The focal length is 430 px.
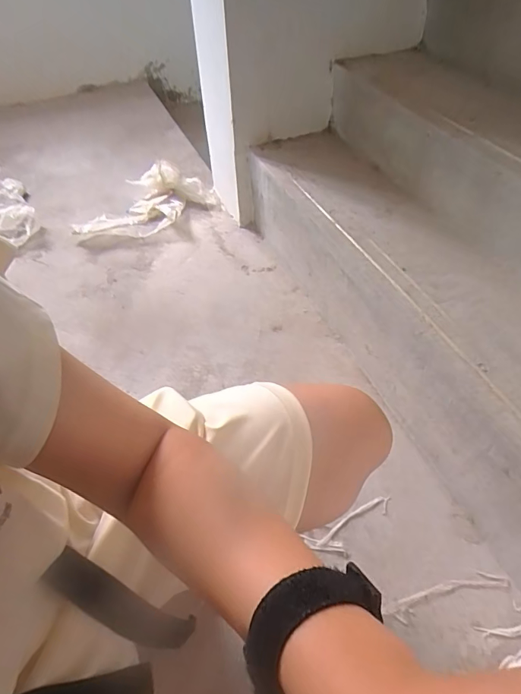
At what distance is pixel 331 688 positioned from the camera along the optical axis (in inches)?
5.64

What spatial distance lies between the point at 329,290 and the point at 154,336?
433 mm

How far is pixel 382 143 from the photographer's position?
1008 millimetres

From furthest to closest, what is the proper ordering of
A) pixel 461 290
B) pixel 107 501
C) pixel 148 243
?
pixel 148 243, pixel 461 290, pixel 107 501

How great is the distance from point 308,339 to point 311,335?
0.014m

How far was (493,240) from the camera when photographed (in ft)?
2.592

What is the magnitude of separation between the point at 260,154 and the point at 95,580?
1.050 m

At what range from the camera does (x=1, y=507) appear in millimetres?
231

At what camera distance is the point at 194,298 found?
1.132 metres

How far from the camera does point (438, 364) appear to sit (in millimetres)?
665

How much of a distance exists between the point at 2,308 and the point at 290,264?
974 mm

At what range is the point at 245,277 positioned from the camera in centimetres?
117.1

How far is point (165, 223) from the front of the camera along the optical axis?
1.319 m

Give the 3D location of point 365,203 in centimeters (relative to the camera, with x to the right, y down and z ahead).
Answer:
(23.1, -31.4, 93.4)

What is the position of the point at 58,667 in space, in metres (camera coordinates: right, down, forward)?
(-0.158, 0.250, 0.333)

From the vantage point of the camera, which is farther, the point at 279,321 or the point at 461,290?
the point at 279,321

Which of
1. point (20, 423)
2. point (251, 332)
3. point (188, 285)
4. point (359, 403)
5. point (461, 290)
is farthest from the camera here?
point (188, 285)

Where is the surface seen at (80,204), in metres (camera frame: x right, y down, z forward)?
(-0.620, -0.492, 1.471)

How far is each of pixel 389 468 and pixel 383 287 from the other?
34.6 cm

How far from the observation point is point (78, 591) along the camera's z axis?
0.350 metres

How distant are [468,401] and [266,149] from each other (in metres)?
0.856

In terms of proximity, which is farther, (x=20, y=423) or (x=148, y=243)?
(x=148, y=243)

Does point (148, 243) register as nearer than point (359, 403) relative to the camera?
No
